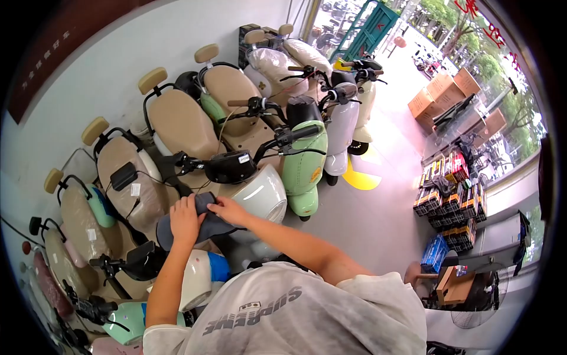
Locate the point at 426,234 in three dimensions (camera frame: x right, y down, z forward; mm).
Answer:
(2084, 758, 1790)

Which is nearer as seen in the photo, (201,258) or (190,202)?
(190,202)

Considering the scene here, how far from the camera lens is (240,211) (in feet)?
1.590

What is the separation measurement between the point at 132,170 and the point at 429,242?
10.535 feet

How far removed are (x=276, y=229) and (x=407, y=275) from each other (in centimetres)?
215.4

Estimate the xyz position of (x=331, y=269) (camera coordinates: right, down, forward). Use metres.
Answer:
(0.116, 0.190, 0.337)

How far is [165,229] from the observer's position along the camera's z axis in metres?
0.466

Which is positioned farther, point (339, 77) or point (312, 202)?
point (312, 202)

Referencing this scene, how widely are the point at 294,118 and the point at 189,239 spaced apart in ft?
2.072

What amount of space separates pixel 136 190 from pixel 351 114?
4.837 ft

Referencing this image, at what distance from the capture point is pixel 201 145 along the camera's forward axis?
98.7 centimetres

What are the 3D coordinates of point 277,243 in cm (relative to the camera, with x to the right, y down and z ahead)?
(0.4, 16.2, 44.4)

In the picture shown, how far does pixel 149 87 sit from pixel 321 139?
1151 millimetres

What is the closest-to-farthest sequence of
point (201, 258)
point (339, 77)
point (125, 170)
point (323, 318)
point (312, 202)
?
point (323, 318) < point (201, 258) < point (125, 170) < point (339, 77) < point (312, 202)

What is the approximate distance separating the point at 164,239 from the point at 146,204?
1.650ft

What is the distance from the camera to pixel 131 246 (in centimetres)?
97.8

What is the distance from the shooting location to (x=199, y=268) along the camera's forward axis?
646 millimetres

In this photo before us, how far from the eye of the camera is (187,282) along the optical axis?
589 mm

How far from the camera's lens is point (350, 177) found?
1870mm

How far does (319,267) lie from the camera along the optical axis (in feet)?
1.250

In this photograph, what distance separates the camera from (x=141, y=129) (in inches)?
57.27

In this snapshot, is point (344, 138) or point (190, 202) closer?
point (190, 202)

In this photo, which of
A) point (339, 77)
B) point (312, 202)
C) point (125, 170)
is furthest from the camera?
point (312, 202)
